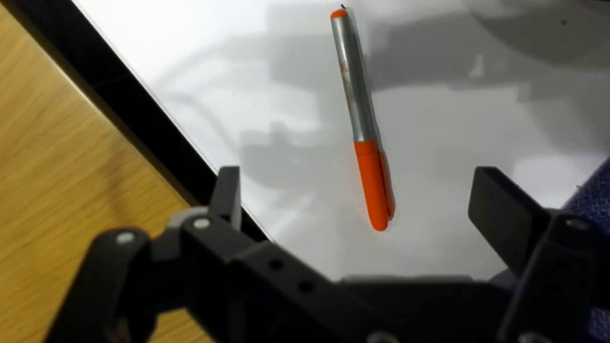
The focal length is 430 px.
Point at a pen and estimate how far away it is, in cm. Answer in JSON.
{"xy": [354, 80], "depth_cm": 24.4}
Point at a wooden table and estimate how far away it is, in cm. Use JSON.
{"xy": [13, 155], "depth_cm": 27.5}
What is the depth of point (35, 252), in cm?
30.3
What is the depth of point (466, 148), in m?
0.258
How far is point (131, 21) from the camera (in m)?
0.249
